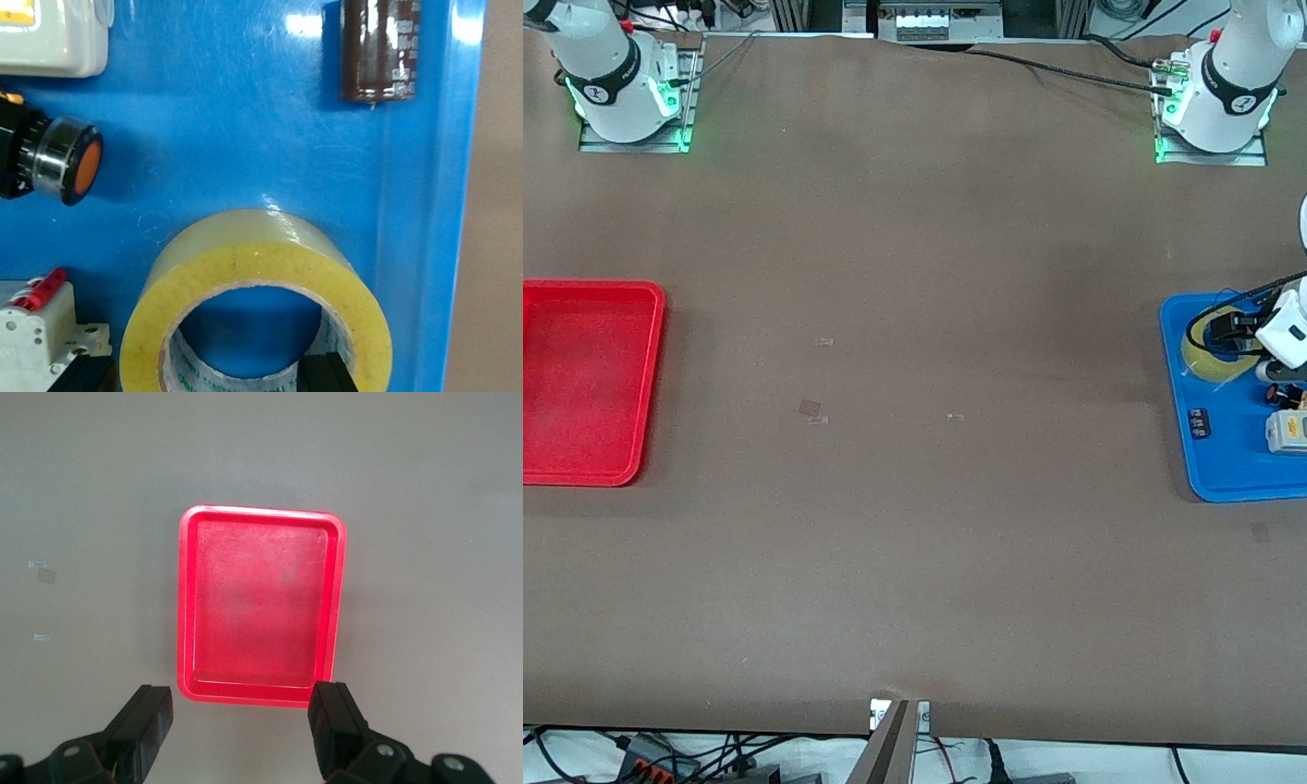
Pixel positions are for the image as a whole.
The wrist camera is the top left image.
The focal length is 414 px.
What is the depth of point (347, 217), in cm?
19.6
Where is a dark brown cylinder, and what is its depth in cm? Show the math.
Pixel: (378, 38)
Edge pixels: (340, 40), (417, 40)
Span in pixels = 417 − 340 = 77 px
Physical span ≈ 2.8 cm
Depth = focal length × physical span / span in pixels = 414 × 2.8 / 77 = 15.1 cm
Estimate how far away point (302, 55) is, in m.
0.174
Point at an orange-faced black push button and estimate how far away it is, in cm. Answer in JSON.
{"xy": [38, 160], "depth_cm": 15.4}
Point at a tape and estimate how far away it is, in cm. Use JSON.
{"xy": [255, 334], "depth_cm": 21.4}
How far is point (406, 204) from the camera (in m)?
0.180
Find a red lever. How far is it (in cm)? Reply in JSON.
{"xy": [47, 289], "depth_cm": 18.2}
